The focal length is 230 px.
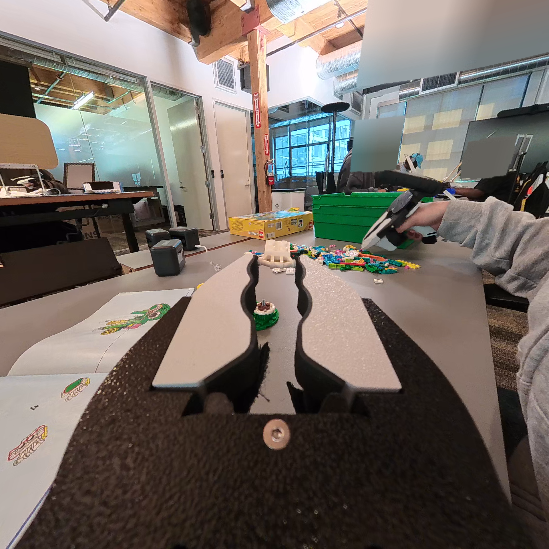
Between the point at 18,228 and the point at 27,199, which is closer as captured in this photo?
the point at 27,199

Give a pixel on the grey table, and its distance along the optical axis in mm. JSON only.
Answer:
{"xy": [416, 312], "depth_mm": 304}

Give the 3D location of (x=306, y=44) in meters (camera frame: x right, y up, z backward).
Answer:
(0.572, 4.046, -4.057)

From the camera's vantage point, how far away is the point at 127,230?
191.0 centimetres

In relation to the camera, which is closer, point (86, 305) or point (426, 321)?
point (426, 321)

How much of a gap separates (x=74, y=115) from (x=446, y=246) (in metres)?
4.225

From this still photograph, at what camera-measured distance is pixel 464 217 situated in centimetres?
39.8

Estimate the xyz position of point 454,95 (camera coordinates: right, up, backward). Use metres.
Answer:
(3.859, 3.841, -4.946)

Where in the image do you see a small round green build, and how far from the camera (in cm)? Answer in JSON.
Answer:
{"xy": [266, 314], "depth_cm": 28.5}

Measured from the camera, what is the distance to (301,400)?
0.186m

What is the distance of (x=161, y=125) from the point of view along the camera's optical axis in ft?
13.109

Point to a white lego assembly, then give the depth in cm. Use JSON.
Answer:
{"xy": [278, 252], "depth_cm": 14.6}

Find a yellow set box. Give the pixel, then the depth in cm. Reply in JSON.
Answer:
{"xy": [270, 223], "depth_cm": 73.2}

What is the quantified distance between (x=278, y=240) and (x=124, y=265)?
1.415 ft

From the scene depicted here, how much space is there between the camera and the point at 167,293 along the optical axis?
38.6 centimetres

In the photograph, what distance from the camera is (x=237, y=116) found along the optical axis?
481.1cm

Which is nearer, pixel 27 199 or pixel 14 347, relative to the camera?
pixel 14 347

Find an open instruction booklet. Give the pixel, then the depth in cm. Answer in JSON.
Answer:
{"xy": [89, 332], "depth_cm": 27.6}

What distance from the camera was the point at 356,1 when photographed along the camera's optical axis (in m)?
3.428

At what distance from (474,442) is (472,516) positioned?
0.017 m

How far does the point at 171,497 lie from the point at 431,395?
0.208ft

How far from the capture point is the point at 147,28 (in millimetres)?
3236
